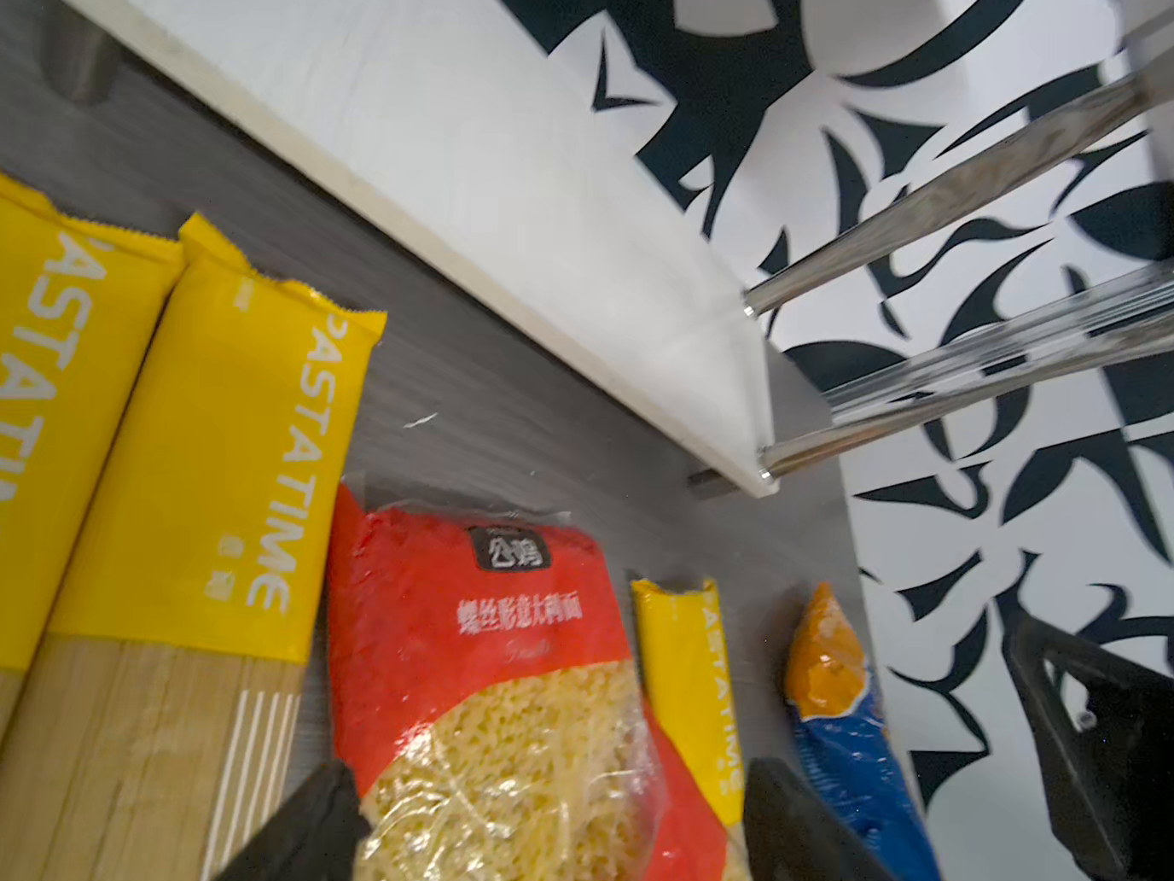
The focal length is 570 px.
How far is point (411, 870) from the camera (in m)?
0.208
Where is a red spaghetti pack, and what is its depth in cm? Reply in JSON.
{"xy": [539, 862], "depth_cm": 23.8}
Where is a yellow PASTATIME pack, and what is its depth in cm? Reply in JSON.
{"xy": [198, 563], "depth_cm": 19.3}
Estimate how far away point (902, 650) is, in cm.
76.6
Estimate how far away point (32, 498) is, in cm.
16.8
